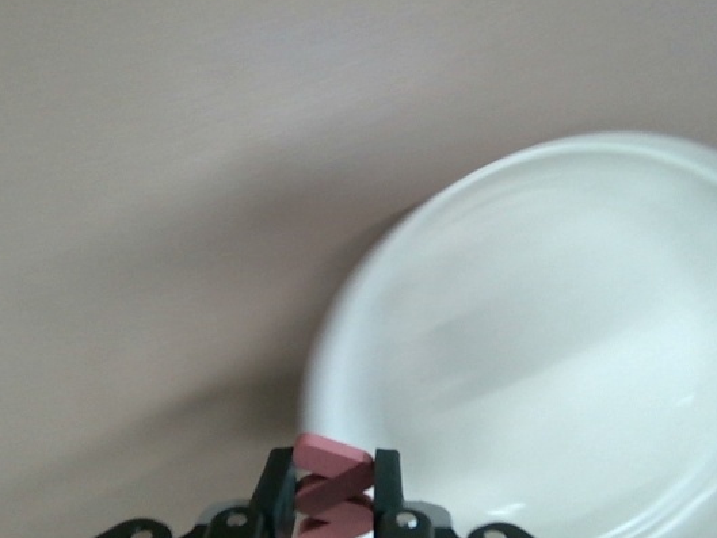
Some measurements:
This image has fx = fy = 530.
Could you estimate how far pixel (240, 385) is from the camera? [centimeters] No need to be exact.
21 centimeters.
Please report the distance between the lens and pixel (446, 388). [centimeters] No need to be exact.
21 centimeters.
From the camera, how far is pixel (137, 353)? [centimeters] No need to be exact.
20 centimeters.
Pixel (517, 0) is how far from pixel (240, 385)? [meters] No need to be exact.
0.18 meters.
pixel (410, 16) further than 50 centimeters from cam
No.
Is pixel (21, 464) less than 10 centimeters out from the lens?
No.
